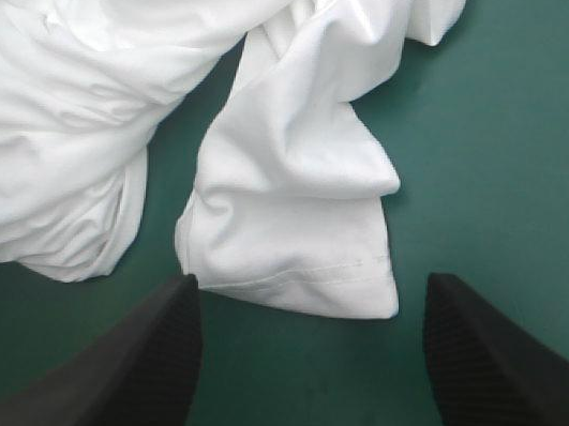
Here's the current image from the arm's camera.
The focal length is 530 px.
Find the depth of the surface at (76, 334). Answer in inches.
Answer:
10.0 in
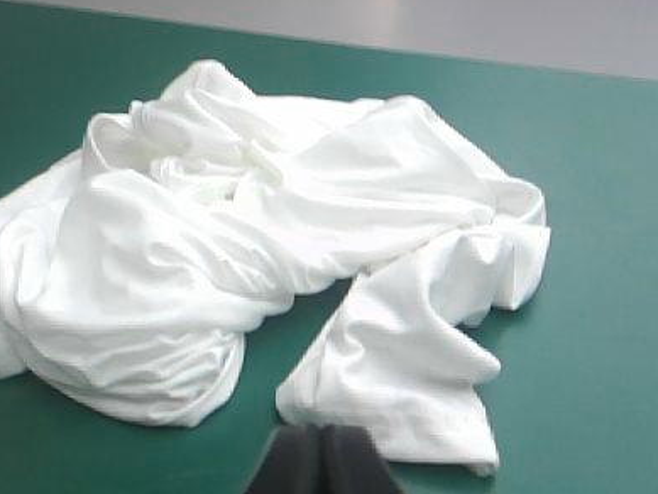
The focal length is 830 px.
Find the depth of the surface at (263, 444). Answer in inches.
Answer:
14.4 in
